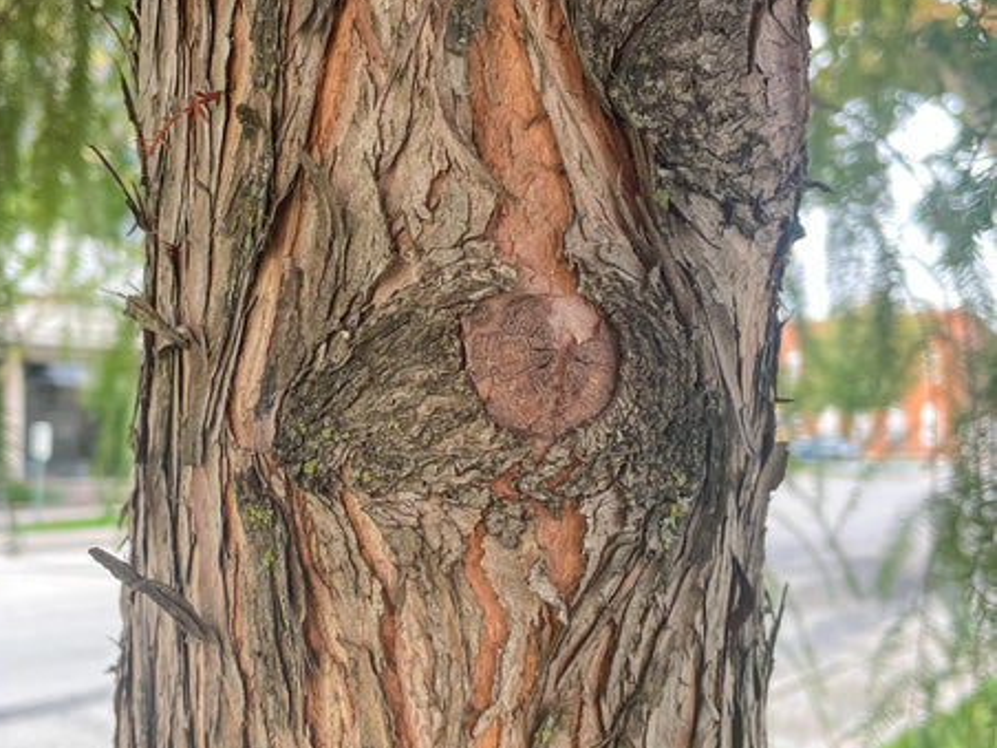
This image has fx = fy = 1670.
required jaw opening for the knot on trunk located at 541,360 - 6.8 centimetres
